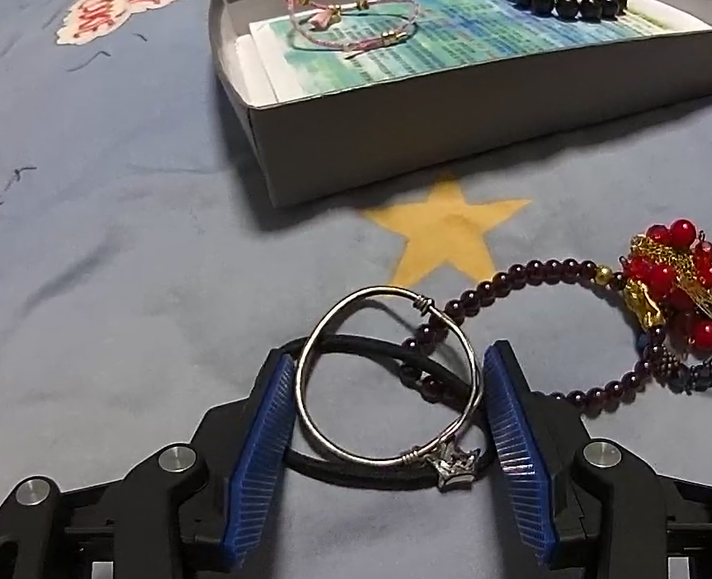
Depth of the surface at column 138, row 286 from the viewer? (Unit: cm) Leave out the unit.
14
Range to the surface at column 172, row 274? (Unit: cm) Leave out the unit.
15
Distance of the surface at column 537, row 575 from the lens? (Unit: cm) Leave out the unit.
10
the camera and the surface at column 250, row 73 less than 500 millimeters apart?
Yes.
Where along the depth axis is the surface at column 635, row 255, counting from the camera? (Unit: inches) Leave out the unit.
5
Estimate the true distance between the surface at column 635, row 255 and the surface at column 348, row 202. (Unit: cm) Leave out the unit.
9
